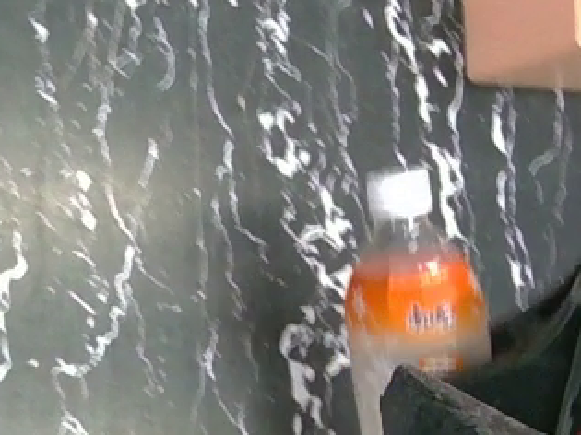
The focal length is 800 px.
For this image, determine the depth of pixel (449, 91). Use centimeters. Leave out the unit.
58.1
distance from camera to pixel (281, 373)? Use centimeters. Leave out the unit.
48.7
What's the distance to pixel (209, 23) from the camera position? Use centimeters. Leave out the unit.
47.7
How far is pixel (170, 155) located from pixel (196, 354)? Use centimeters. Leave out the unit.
11.5
